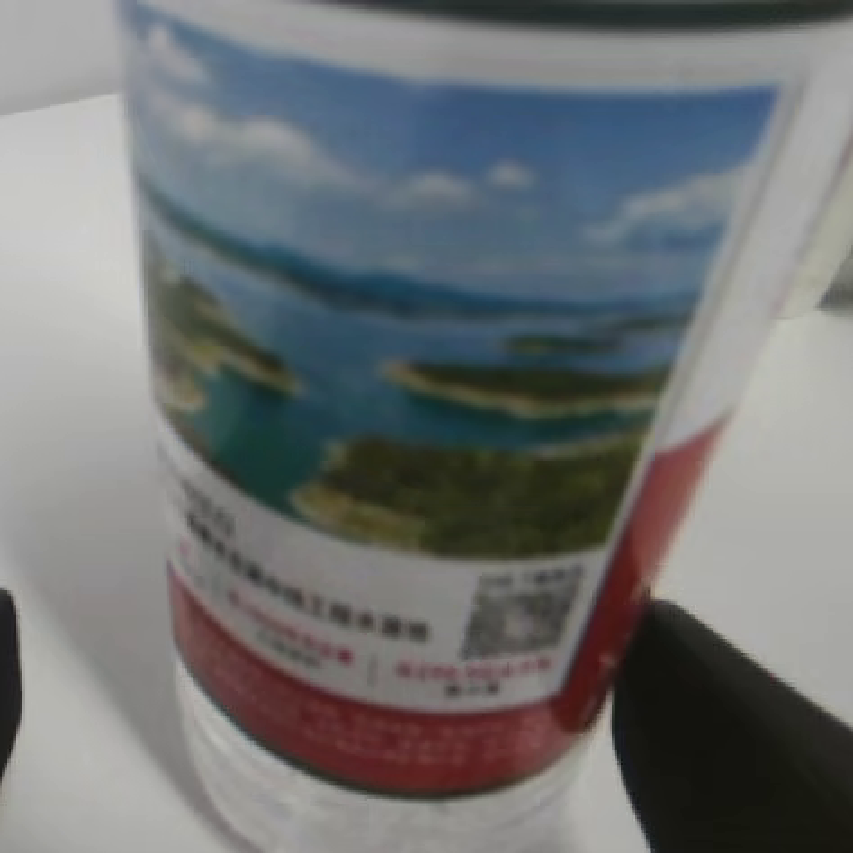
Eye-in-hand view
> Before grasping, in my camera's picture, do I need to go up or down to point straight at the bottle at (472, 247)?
up
